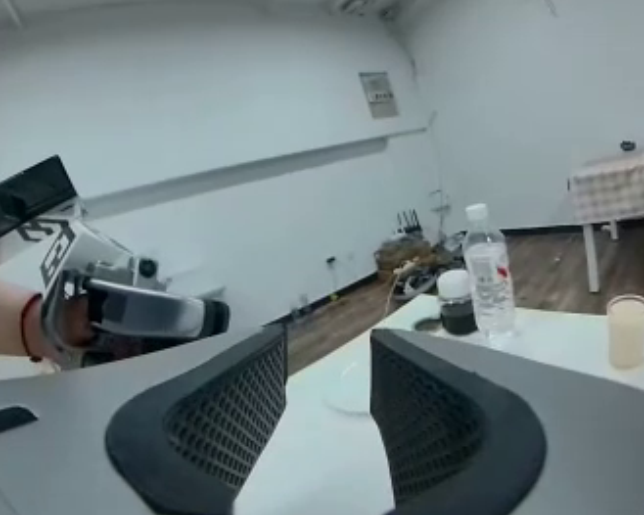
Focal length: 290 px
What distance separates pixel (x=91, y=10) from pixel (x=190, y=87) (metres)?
1.14 meters
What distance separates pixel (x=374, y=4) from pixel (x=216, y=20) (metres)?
1.92 meters
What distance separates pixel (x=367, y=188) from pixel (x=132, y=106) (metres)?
2.27 meters
